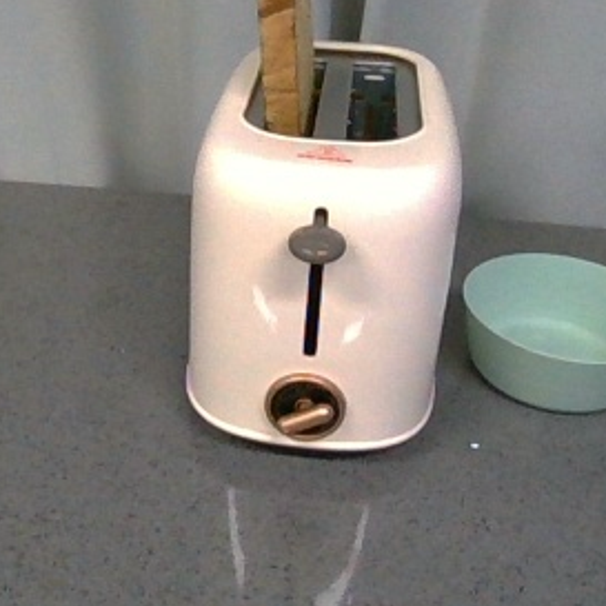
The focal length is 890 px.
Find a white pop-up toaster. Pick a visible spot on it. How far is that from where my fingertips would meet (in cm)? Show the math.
Where the fingertips would meet: at (307, 501), depth ≈ 10.2 cm
White pop-up toaster: at (327, 229), depth ≈ 36.5 cm
Forward = object depth - fingertip depth = 36.5 - 10.2 = 26.3 cm
Right of the fingertips ≈ 3.1 cm
Down from the fingertips ≈ -5.6 cm
Straight-line distance = √(forward² + right² + down²) = √(26.3² + 3.1² + (-5.6)²) = 27.1 cm
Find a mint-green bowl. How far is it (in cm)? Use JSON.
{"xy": [569, 334], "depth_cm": 56.6}
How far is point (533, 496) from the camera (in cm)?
44.4
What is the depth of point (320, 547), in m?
0.41
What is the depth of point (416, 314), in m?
0.41
